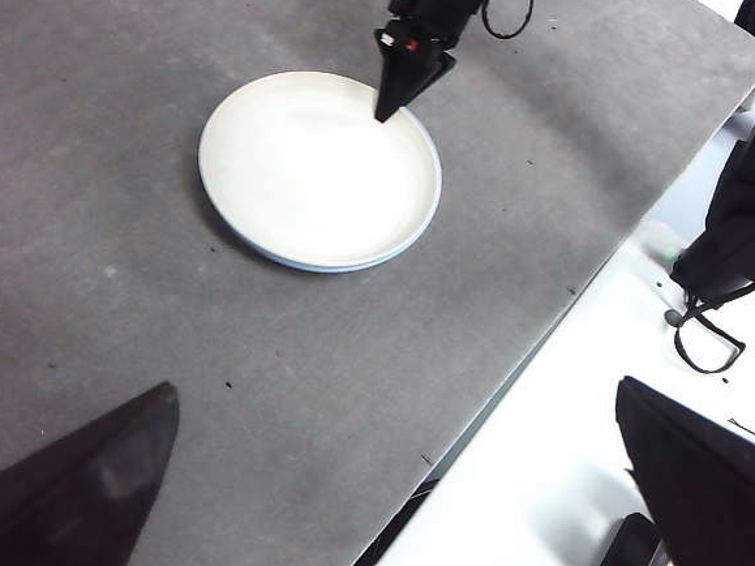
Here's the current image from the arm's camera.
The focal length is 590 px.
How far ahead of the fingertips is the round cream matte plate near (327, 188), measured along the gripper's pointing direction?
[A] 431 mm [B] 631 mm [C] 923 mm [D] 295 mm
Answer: [A] 431 mm
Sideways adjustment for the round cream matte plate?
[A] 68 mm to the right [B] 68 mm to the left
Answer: [B] 68 mm to the left
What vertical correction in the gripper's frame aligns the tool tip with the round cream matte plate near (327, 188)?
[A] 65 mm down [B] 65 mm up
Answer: [A] 65 mm down
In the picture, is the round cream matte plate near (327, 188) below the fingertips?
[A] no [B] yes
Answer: [A] no
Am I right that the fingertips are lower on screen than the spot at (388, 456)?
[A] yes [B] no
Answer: [B] no
